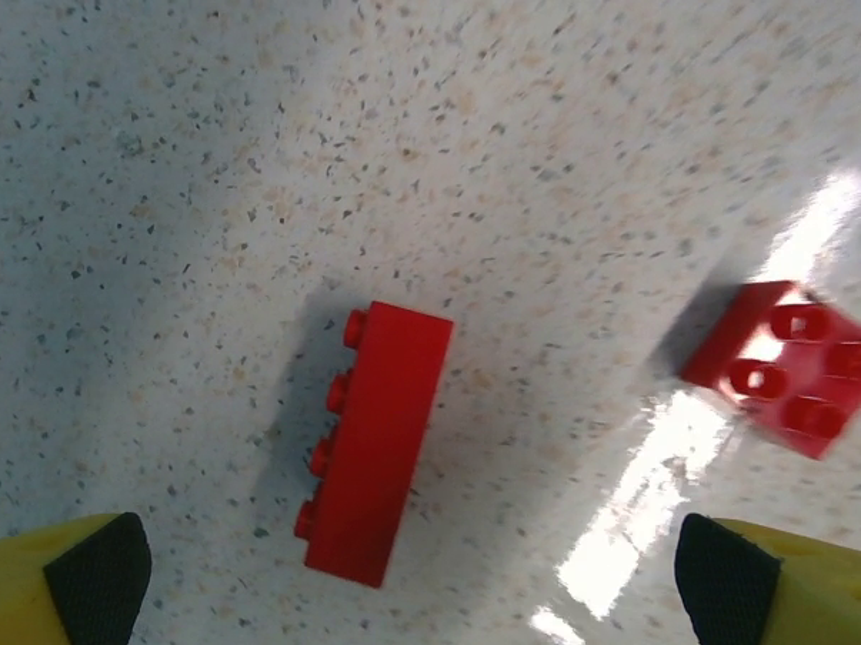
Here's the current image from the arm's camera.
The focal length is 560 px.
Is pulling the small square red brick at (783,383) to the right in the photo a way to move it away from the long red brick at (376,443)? Yes.
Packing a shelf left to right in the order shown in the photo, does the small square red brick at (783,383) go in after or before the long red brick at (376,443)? After.
